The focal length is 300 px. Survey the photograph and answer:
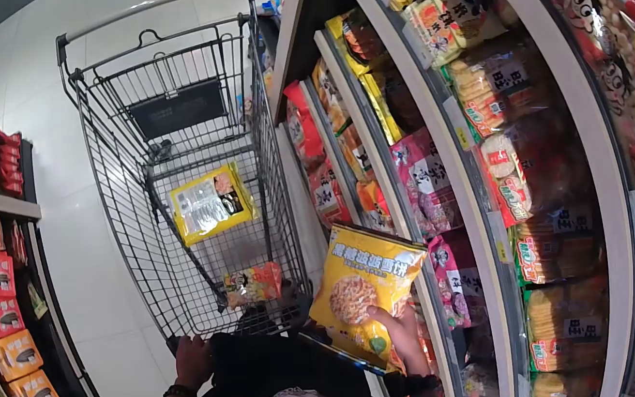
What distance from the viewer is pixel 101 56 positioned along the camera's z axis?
123.7cm

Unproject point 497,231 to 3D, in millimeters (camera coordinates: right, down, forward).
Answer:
(318, 61, 453)

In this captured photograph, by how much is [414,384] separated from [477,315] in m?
0.30

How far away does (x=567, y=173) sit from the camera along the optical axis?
0.37m

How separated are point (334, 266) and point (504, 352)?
397mm

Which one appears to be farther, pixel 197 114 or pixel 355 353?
pixel 197 114

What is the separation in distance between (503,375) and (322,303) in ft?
1.40

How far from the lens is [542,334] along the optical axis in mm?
403

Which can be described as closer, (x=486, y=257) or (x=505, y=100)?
(x=505, y=100)

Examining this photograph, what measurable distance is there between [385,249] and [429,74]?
1.051ft

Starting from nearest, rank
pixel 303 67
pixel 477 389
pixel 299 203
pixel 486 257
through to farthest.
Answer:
1. pixel 486 257
2. pixel 477 389
3. pixel 303 67
4. pixel 299 203

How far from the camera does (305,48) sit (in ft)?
2.76

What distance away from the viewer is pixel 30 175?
3.418 ft

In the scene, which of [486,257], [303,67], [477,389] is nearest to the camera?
[486,257]

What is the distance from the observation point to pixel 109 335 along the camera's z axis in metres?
1.82

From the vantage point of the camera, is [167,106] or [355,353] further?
[167,106]

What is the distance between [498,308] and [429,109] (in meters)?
0.38

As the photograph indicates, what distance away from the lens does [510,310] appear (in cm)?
44.7

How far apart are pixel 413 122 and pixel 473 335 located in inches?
23.90

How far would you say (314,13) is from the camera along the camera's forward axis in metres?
0.68

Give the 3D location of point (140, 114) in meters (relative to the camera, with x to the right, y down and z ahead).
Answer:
(-0.476, -0.225, 0.678)

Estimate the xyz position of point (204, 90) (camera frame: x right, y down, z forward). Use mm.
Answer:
(-301, -288, 722)

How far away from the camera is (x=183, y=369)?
525 mm
